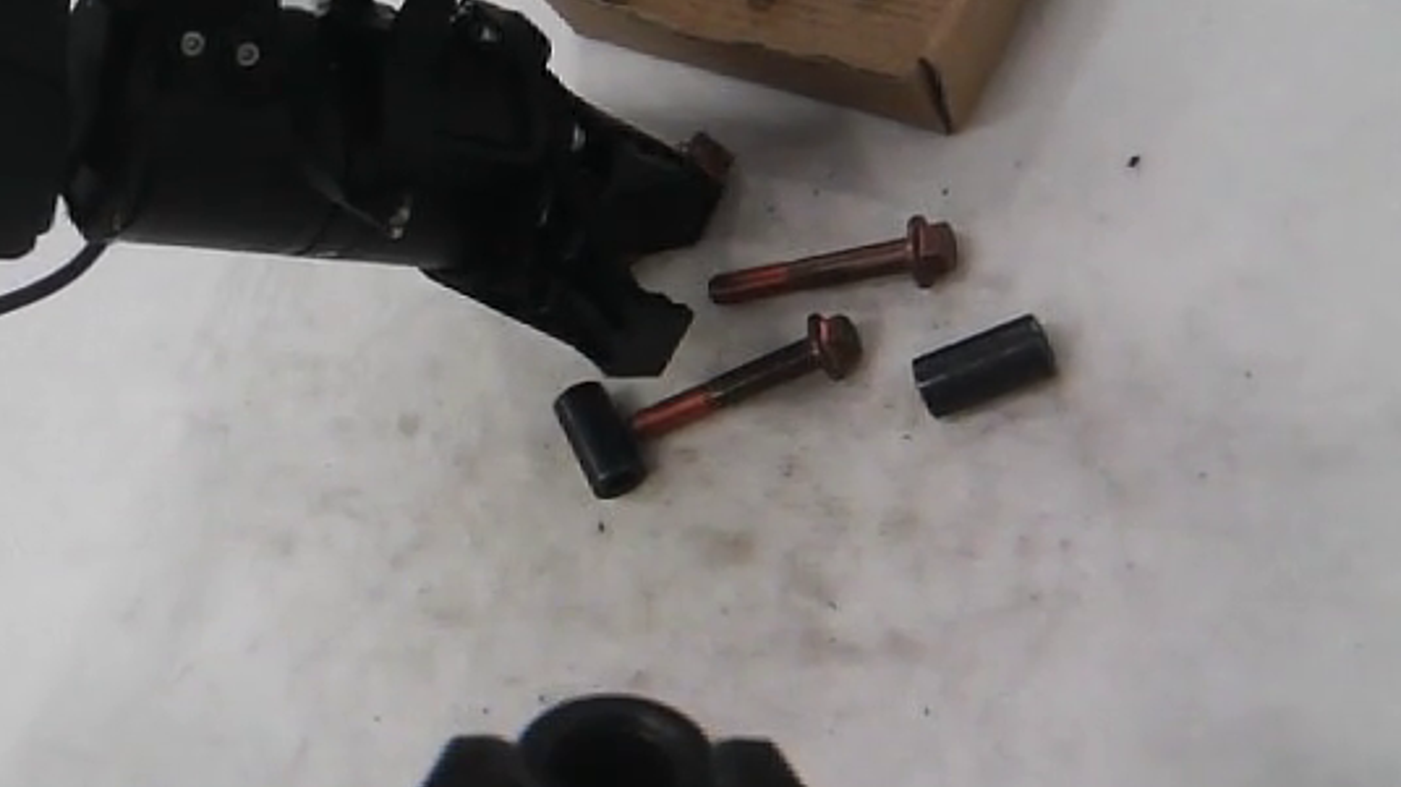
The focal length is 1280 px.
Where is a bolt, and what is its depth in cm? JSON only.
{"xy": [921, 257], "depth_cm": 35.6}
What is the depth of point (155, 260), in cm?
52.2
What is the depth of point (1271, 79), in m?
0.339
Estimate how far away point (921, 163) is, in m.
0.378
